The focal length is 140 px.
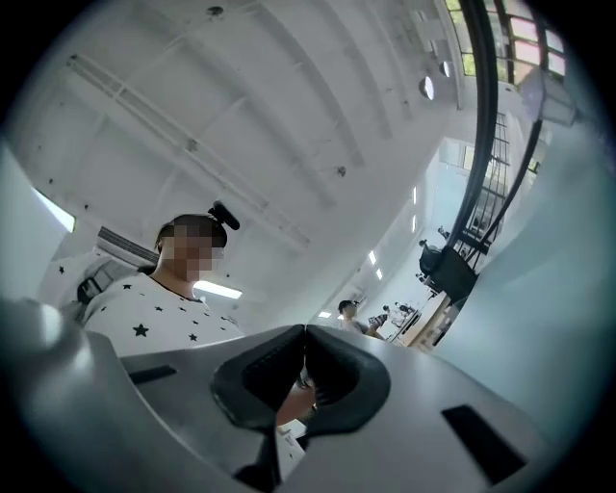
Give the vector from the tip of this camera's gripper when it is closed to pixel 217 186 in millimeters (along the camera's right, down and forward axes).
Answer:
(-1305, -1011, 1713)

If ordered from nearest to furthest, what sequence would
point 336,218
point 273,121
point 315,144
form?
point 273,121 < point 315,144 < point 336,218

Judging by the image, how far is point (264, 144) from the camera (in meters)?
2.069

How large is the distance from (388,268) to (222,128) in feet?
21.710

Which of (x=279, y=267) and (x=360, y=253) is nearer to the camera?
(x=360, y=253)

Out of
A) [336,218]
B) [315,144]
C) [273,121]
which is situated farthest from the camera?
[336,218]

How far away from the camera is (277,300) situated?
329.6cm

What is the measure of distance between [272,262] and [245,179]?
1.871m

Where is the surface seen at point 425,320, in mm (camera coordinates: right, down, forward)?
(1286, 739, 1233)

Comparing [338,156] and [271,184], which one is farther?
[338,156]

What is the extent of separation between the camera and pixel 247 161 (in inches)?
80.82

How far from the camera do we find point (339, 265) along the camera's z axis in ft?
9.407

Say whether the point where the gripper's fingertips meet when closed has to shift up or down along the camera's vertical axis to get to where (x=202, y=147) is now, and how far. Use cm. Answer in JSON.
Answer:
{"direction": "up", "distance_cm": 144.9}

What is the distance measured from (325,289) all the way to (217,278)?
2.153m

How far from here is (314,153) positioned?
262.4 centimetres

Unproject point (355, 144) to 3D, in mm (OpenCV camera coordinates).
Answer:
(1208, -2670, 3051)

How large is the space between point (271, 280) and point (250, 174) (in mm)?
2405

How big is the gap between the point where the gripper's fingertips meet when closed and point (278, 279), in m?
3.571

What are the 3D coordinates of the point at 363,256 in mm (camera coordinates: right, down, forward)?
(1074, 89, 2676)

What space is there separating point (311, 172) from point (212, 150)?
190.3 cm

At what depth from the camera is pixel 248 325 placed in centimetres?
335.0

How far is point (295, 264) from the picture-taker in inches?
136.21

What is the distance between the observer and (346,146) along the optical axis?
2.970 metres

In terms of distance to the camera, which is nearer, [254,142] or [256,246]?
[254,142]

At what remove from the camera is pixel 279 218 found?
2.669 m

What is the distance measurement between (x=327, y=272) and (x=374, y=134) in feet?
12.874

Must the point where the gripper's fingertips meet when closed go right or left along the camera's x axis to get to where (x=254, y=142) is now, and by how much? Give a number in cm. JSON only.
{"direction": "left", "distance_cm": 84.8}
